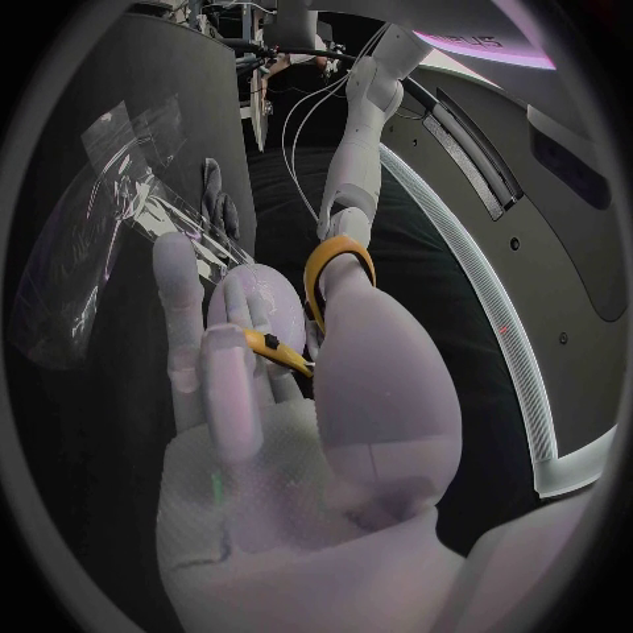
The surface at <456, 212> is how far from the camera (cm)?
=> 115.1 cm
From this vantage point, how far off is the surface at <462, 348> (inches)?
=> 35.8 in
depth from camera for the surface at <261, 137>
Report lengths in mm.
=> 1200 mm
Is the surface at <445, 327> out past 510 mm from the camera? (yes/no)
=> yes
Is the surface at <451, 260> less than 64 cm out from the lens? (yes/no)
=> no
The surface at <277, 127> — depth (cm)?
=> 187.6 cm
